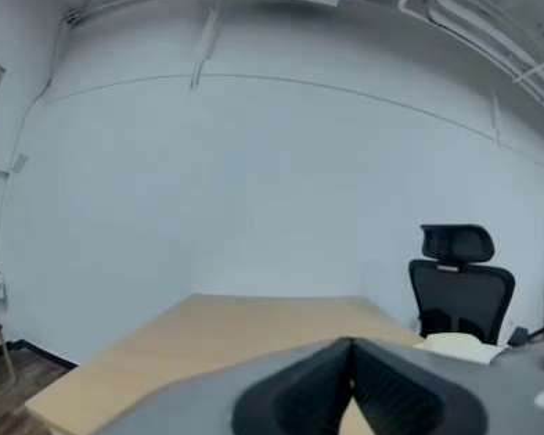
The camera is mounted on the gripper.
Estimate the distance from the camera to the surface at (x=391, y=89). (Unit: centimeters) Return JSON. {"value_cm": 135}
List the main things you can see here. gripper, table, office chair, wall, ceiling pipes, floor
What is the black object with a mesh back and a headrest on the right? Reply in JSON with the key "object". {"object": "office chair"}
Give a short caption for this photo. Robot gripper's view of an office
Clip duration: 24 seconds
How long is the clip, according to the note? The clip is 24 seconds long.
Could you check which is nearer to the camera, the surface at (x=411, y=173) or the surface at (x=449, y=323)? Return JSON. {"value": "surface at (x=449, y=323)"}
How far into the scene is the pale table at (x=226, y=330), counting from the camera (centimeters)? Return JSON. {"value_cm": 72}
